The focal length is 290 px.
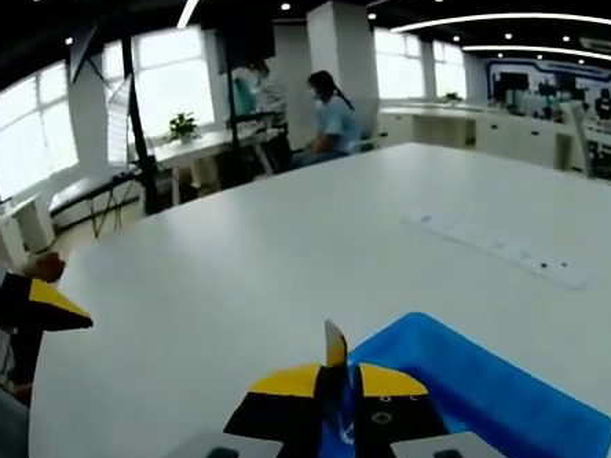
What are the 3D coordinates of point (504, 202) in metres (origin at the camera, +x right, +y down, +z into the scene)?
(0.362, -0.047, 0.441)

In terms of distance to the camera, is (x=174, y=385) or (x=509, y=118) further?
(x=509, y=118)

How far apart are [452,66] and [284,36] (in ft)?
11.230

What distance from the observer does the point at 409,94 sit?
480.1cm

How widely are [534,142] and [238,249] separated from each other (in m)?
2.428

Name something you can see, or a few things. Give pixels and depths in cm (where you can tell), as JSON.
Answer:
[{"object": "power strip", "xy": [500, 251], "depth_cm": 31.4}, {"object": "container", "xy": [500, 417], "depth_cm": 12.5}, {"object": "tweezers", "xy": [335, 347]}]

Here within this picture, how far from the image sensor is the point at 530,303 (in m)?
0.223

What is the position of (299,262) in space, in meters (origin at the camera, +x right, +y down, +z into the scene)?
(-0.008, 0.042, 0.368)

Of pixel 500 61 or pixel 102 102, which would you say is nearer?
pixel 102 102

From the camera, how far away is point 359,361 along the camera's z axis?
16.7 centimetres

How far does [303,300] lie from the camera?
297mm

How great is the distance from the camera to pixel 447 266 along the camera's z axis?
0.310 m

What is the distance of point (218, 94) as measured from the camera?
4028 millimetres

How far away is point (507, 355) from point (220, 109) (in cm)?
465.1

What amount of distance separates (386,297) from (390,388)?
21.0cm

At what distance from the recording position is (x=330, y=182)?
664 mm

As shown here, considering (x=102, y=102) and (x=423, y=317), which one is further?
(x=102, y=102)

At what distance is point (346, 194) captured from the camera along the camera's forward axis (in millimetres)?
575
